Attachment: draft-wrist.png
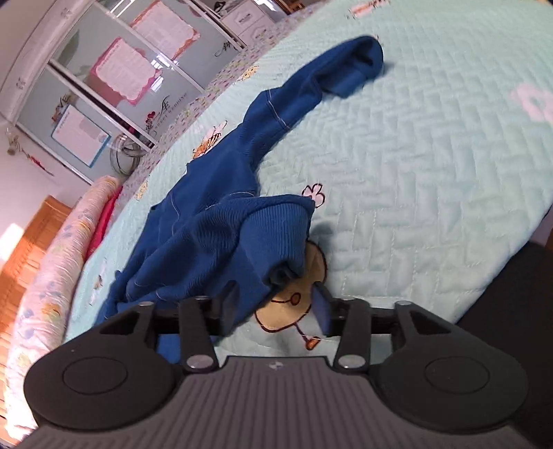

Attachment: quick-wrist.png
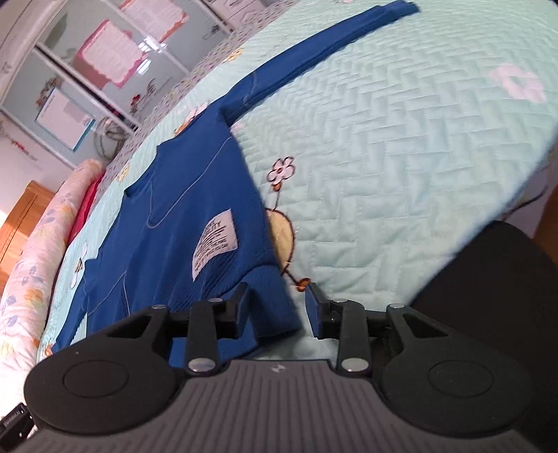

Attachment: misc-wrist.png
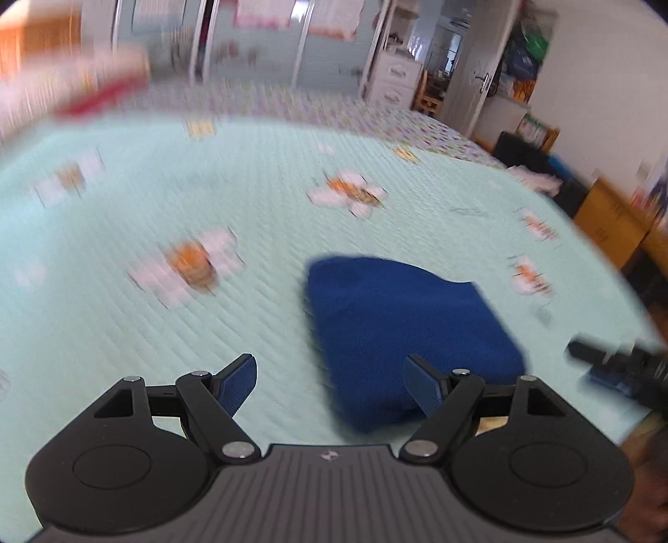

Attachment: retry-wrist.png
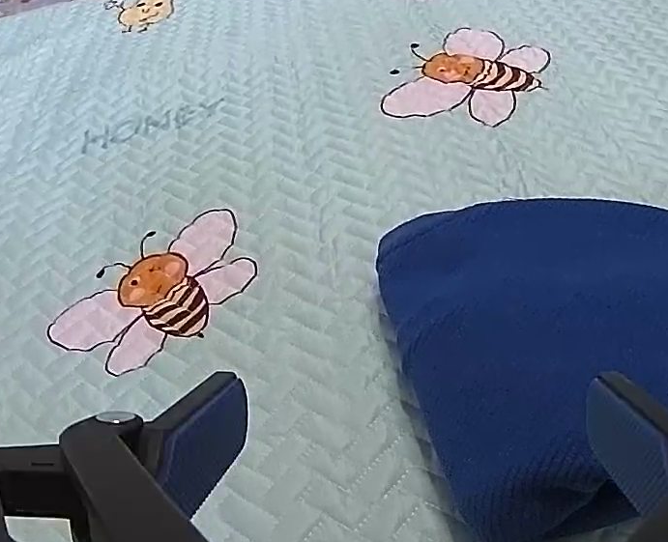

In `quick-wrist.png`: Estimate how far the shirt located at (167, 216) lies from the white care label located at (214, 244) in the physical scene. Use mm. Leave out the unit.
141
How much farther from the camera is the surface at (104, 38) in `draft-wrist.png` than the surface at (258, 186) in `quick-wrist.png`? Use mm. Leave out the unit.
1229
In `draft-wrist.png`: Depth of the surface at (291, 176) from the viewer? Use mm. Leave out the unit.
263
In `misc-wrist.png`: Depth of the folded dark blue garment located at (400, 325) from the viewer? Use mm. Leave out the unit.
287
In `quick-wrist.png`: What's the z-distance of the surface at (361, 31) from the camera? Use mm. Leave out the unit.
276
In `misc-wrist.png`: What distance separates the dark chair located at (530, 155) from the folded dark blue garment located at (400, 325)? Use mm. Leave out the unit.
2096
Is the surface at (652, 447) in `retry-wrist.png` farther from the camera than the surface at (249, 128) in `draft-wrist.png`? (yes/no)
No
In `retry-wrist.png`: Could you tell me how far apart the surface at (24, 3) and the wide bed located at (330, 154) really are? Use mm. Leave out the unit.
711
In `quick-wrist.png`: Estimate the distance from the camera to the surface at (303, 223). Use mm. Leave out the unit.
183
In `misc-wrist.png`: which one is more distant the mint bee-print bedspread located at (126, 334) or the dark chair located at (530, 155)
dark chair
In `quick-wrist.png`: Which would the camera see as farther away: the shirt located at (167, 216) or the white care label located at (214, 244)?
shirt
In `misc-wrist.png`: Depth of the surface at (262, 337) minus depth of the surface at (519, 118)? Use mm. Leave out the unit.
-1743
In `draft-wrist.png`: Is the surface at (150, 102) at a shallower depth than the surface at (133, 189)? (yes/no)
No
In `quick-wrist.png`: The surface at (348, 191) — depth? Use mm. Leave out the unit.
172
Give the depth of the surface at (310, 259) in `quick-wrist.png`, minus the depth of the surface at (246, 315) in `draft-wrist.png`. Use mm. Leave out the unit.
-30
